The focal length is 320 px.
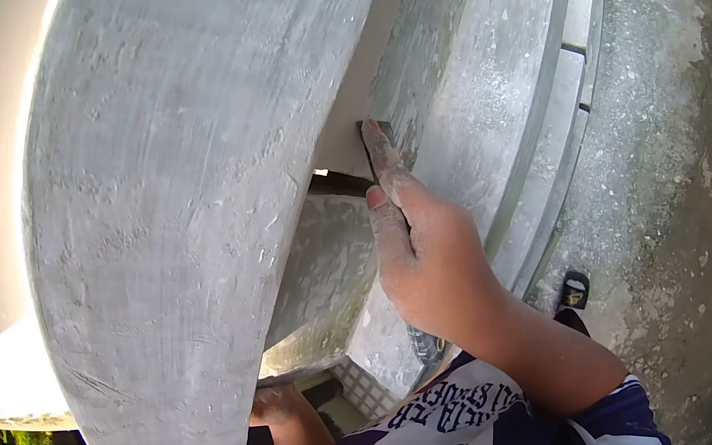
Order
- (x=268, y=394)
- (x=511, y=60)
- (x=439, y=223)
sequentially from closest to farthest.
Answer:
1. (x=439, y=223)
2. (x=511, y=60)
3. (x=268, y=394)

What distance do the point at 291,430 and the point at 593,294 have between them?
120.3 cm

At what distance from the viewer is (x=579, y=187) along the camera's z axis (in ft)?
3.223

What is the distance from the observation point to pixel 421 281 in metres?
0.179

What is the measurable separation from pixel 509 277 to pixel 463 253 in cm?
36.4

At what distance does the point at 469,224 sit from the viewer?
19.2 centimetres

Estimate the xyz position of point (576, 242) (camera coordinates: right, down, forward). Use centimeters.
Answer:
(85.1, 8.4, 99.7)

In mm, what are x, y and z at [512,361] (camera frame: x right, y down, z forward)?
(114, 103, 194)

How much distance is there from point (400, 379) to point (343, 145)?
0.781ft

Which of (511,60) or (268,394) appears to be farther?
(268,394)

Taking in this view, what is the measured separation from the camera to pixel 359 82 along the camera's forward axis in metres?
0.208

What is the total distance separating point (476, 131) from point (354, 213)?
128 millimetres

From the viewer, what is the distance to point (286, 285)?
0.228 m

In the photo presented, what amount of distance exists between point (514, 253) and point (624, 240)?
33.18 inches

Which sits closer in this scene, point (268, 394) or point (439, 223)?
point (439, 223)

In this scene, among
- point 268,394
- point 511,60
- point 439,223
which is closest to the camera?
point 439,223

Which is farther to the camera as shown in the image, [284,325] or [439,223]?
[284,325]

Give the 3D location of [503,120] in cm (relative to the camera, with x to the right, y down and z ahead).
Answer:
(12.5, -8.6, 23.6)

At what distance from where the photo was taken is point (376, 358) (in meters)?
0.316

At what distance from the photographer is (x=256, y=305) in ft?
0.304

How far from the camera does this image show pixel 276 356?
25.1 centimetres

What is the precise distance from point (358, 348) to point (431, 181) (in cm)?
19.8

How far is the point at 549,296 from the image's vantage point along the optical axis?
3.546ft
